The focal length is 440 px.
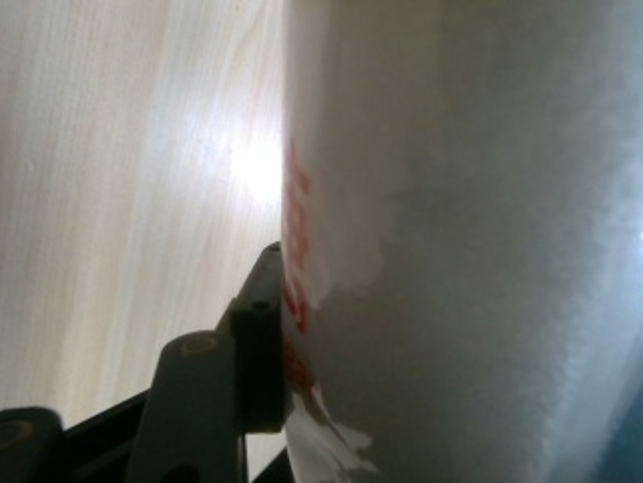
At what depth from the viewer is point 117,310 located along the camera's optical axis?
0.20 metres

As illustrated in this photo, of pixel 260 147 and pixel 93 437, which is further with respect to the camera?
pixel 260 147

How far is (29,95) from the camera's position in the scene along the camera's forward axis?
0.15 m

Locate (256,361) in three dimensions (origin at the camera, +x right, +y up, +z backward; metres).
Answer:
(-0.012, -0.022, -0.080)

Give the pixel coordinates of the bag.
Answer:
(491, 232)

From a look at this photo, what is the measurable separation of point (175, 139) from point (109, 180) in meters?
0.04

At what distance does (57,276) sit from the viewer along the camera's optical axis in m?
0.17

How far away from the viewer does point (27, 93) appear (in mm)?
146

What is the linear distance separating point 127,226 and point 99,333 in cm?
4.7

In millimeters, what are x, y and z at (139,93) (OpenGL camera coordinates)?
(-75, 62, -188)

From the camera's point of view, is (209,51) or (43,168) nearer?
(43,168)

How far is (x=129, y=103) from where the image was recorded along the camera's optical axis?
0.18 m

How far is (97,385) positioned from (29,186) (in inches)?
3.73

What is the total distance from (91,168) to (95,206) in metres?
0.01

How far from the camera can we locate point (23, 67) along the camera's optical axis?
0.14 meters

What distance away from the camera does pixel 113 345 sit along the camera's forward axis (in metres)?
0.20

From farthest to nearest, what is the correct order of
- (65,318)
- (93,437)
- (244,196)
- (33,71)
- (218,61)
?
1. (244,196)
2. (218,61)
3. (65,318)
4. (33,71)
5. (93,437)

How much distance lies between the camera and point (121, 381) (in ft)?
0.70
